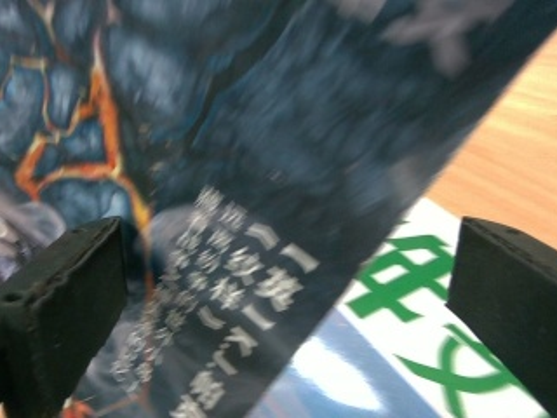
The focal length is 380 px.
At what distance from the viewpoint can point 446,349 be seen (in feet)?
0.472

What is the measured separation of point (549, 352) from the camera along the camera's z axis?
0.065 m

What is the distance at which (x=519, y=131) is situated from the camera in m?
0.240

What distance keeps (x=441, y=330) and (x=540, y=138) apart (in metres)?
0.155

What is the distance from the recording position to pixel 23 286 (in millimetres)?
62

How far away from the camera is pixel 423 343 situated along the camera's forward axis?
14.6 cm

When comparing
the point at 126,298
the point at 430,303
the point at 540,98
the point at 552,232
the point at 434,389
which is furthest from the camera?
the point at 540,98

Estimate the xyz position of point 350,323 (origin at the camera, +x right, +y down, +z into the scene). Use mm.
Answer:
(29, 46, 156)

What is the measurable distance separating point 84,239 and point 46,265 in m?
0.012

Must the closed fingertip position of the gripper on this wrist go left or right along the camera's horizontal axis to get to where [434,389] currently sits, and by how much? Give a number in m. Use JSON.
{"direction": "right", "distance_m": 0.053}

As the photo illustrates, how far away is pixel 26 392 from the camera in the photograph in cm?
5.9

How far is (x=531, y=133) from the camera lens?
238 mm

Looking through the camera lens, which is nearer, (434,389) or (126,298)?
(126,298)

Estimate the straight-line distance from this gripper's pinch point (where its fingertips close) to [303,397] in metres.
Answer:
0.068

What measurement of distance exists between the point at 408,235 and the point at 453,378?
6.5cm

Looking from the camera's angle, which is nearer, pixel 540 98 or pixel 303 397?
pixel 303 397

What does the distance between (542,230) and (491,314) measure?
141 mm

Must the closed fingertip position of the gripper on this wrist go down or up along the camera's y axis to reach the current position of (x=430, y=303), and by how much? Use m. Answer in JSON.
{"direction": "down", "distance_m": 0.032}

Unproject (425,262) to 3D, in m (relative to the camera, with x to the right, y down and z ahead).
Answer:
(0.064, 0.023, 0.171)

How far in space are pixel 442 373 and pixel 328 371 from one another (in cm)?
4.1

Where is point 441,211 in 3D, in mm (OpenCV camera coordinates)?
(81, 1, 194)

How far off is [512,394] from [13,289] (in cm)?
14.9

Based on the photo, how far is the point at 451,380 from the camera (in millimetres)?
136

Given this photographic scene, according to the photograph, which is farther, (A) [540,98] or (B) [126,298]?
(A) [540,98]

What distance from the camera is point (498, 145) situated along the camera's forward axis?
0.234m

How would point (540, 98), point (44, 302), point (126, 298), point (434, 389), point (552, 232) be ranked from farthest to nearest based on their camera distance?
point (540, 98) → point (552, 232) → point (434, 389) → point (126, 298) → point (44, 302)

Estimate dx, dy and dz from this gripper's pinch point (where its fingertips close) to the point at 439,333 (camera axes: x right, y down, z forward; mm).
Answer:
(60, 41, 36)
